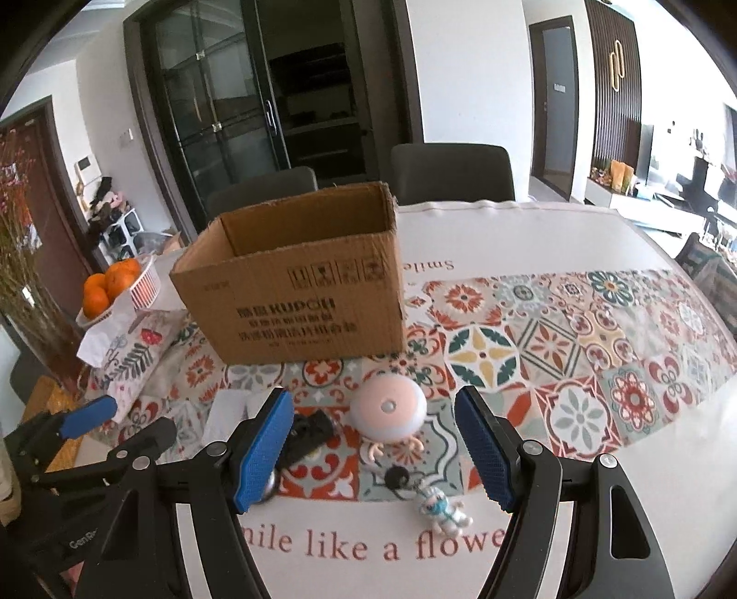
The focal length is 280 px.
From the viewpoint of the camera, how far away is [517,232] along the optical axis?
480mm

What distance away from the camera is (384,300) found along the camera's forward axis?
0.253 meters

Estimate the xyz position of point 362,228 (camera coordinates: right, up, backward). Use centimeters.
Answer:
(-1.3, 11.4, -35.1)

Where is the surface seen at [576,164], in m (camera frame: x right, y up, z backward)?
(1.978, 1.486, -1.926)

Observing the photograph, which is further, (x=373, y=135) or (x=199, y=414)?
(x=373, y=135)

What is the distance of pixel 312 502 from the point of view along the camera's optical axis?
0.208 m

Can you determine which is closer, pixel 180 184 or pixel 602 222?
pixel 602 222

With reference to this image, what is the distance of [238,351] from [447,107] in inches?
53.72

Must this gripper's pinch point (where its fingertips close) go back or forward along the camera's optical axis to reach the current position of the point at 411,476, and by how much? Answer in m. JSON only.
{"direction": "forward", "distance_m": 0.087}

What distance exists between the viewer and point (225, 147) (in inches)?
48.75

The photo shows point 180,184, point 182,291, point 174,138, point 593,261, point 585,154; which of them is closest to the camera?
point 182,291

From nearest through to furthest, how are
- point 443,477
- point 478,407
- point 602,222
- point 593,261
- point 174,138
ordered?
point 478,407 < point 443,477 < point 593,261 < point 602,222 < point 174,138

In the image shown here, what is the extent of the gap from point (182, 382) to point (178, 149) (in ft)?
5.422

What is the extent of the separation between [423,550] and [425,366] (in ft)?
0.616

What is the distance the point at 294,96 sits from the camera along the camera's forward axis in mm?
2246

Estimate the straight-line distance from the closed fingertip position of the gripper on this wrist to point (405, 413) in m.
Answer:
0.115

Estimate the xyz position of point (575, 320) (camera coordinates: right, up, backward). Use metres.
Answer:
(0.270, -0.004, -0.310)

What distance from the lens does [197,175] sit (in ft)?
4.382

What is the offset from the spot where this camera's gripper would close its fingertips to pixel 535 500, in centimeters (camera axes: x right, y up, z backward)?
(3.6, -0.5, 8.3)

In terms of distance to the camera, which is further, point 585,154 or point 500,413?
point 585,154

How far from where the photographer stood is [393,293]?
24.9cm

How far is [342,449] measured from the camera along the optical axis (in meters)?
0.243

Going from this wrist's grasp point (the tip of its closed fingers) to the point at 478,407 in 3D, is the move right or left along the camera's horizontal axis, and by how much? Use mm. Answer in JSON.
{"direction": "right", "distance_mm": 35}

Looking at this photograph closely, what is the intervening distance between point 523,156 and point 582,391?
1451 mm

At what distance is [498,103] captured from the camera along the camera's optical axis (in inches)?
39.09

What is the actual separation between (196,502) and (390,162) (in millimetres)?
844

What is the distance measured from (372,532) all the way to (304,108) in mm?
3325
